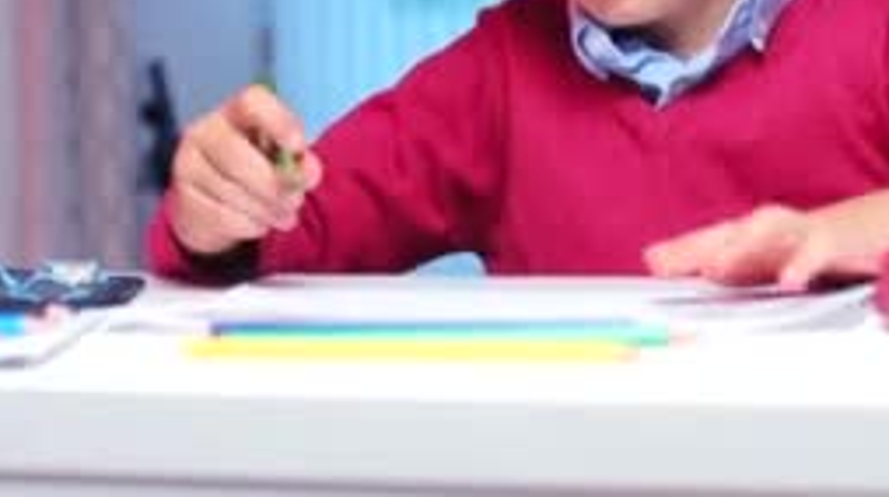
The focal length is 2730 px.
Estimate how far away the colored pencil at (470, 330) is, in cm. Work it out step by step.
Opposite edges: (209, 325), (668, 331)
Physical span across the line of sight ~ 12.8 cm
Apparent span = sqrt((668 - 209)**2 + (331 - 325)**2) = 459 px
Depth = focal length * physical span / apparent span = 2730 * 12.8 / 459 = 76.1 cm
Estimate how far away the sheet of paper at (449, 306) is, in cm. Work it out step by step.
Opposite edges: (136, 306), (870, 301)
Physical span across the line of sight ~ 23.4 cm
Apparent span = sqrt((870 - 136)**2 + (306 - 301)**2) = 734 px
Depth = focal length * physical span / apparent span = 2730 * 23.4 / 734 = 87.0 cm
